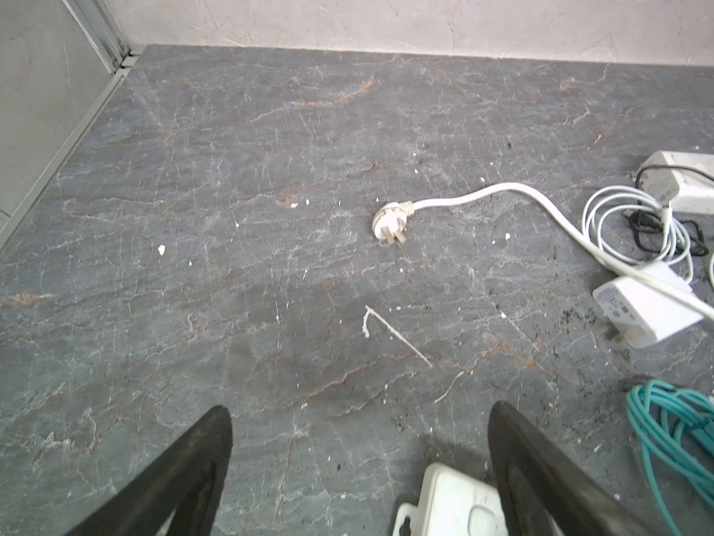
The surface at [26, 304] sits 26.5 cm from the camera.
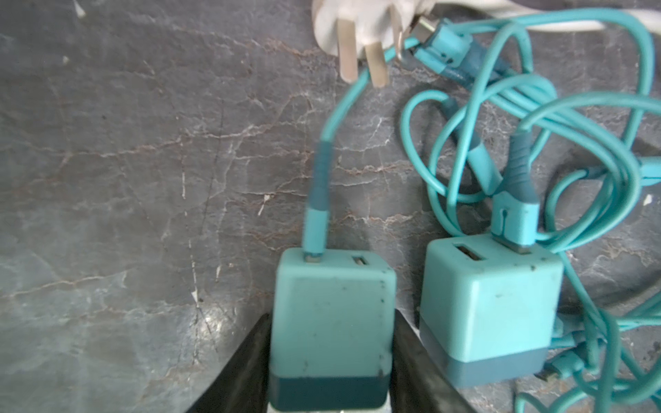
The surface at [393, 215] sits 10.2 cm from the camera.
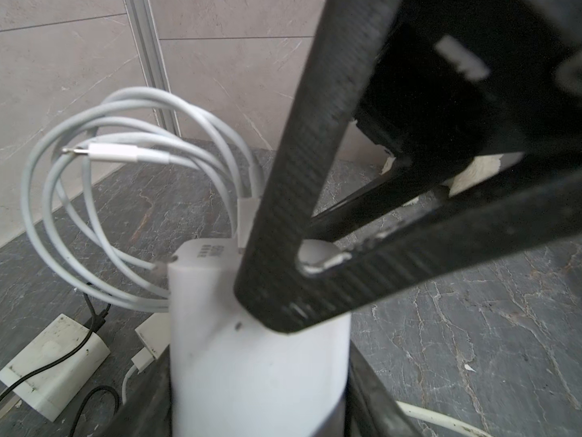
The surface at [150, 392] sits 7.1 cm from the camera.
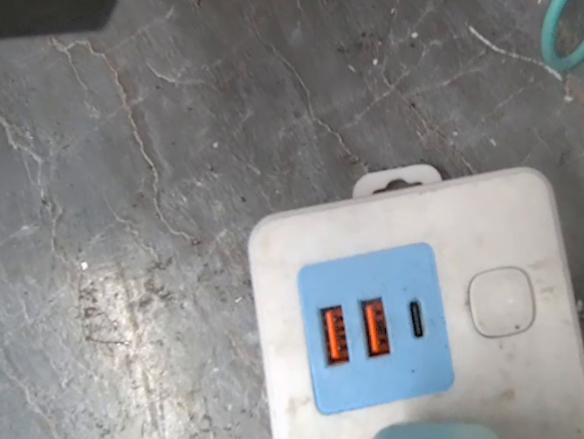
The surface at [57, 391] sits 18.9 cm from the camera.
